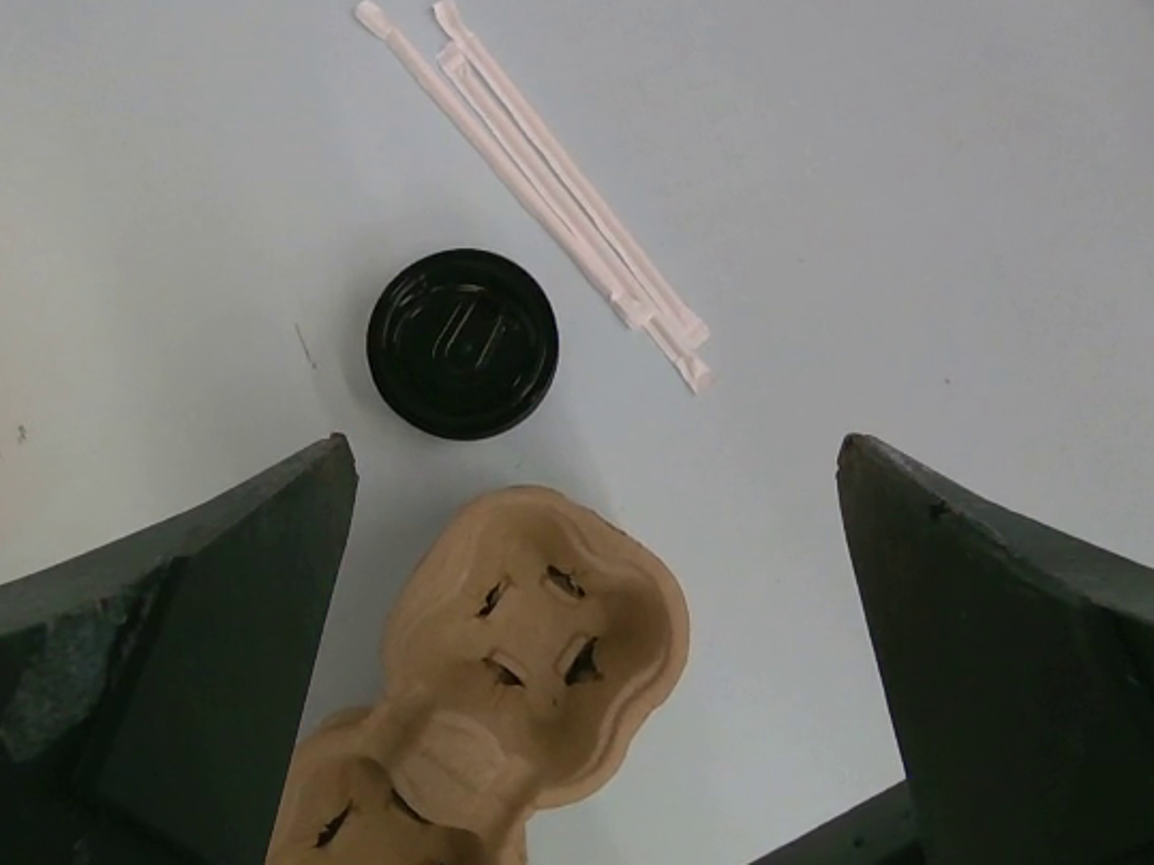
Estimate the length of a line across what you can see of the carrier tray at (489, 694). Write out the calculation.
Actual span ≈ 9.0 cm
Edge pixels: (384, 657), (590, 793)
Span in the image = √((590 − 384)² + (793 − 657)²) = 247 px
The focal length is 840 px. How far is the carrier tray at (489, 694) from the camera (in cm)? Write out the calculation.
Depth = focal length × actual span / span in the image = 840 × 9.0 / 247 = 30.6 cm
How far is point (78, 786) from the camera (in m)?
0.072
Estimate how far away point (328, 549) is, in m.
0.137
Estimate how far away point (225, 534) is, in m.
0.100
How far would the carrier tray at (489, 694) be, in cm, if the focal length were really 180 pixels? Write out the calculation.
Depth = focal length × actual span / span in the image = 180 × 9.0 / 247 = 6.6 cm
